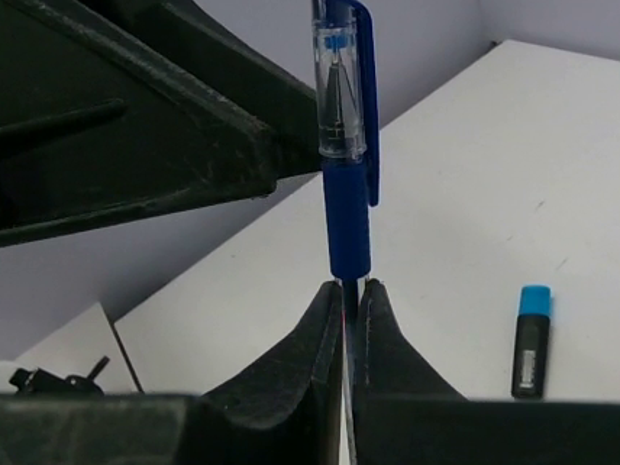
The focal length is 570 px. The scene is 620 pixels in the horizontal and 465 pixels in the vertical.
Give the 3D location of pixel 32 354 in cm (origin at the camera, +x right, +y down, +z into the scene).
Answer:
(-33.7, 14.9, 73.7)

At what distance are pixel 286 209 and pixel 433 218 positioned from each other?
214mm

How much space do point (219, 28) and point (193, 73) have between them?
1.6cm

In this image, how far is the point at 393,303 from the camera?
0.56 meters

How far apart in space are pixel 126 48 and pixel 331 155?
4.7cm

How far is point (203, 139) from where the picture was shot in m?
0.12

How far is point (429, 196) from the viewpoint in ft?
2.15

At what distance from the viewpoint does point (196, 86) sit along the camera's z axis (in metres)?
0.12

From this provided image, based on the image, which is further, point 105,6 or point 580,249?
point 580,249

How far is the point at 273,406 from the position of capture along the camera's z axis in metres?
0.07

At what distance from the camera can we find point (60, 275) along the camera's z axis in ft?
2.39

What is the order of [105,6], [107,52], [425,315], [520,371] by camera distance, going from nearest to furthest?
[107,52]
[105,6]
[520,371]
[425,315]

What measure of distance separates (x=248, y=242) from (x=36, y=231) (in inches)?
23.65

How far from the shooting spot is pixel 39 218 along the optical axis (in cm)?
13.9

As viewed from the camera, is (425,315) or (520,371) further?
(425,315)

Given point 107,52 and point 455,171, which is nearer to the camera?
point 107,52

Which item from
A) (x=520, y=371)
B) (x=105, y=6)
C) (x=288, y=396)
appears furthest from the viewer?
(x=520, y=371)

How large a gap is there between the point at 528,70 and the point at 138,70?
0.75m

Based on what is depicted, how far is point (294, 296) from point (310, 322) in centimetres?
51.4

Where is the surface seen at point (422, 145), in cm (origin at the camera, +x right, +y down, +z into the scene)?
(14.7, -11.4, 73.4)

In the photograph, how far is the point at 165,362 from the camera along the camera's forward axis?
635 mm

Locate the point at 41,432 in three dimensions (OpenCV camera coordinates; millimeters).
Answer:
(-15, 12, 35)

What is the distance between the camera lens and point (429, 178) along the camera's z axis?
0.68 metres
